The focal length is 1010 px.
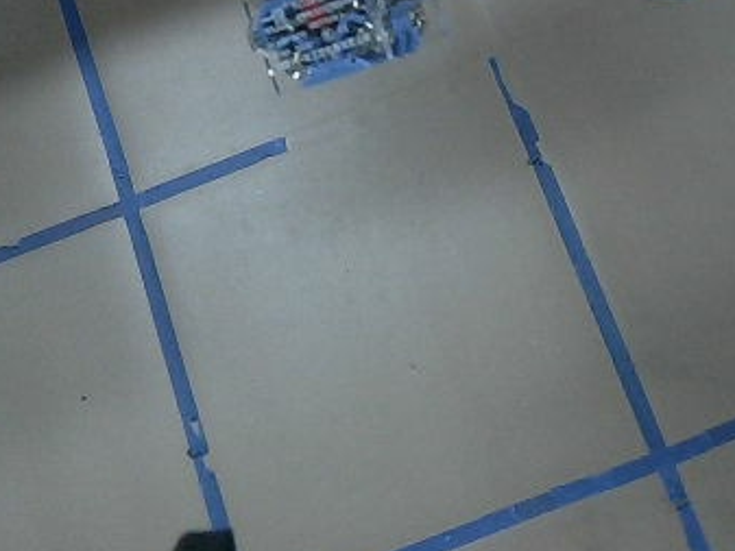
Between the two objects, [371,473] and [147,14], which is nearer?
[371,473]

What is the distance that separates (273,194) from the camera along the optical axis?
2.001 feet

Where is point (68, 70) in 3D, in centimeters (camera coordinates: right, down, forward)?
(-18.8, -13.0, 65.1)

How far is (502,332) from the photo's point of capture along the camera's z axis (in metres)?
0.569

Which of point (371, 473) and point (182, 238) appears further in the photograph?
point (182, 238)

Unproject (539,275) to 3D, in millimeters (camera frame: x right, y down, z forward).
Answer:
(97, 0, 570)

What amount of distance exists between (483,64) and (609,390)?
8.07 inches

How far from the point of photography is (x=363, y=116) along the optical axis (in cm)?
60.7

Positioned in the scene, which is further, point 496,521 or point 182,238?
point 182,238

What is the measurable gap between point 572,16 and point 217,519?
35.4 cm

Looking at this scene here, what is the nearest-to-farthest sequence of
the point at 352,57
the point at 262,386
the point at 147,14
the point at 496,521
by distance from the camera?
the point at 352,57, the point at 496,521, the point at 262,386, the point at 147,14

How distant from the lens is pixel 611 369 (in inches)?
21.80

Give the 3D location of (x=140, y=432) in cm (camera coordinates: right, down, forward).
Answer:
(-12.8, 8.8, 60.2)

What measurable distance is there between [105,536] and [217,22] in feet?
1.016

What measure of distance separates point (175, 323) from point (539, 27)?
0.277 metres

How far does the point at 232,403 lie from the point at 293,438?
4.1cm

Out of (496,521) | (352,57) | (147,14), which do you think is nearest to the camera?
(352,57)

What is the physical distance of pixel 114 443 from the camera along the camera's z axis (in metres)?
0.604

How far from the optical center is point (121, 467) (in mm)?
600

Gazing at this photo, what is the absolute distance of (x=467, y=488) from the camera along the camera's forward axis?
0.560 metres

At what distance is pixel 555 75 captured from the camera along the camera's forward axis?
58.7 centimetres

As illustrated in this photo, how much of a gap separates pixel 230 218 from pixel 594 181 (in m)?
0.216

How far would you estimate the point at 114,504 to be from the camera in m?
0.598
